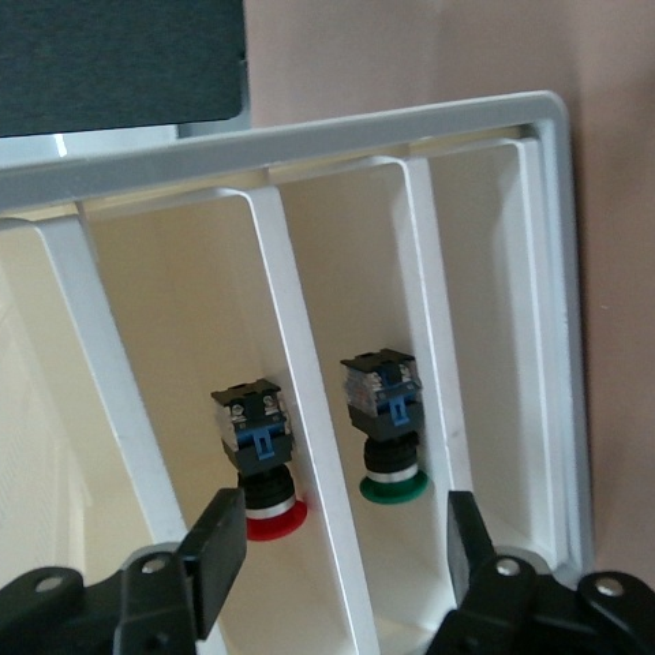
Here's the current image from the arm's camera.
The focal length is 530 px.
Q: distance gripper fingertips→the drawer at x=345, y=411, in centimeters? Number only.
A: 14.4
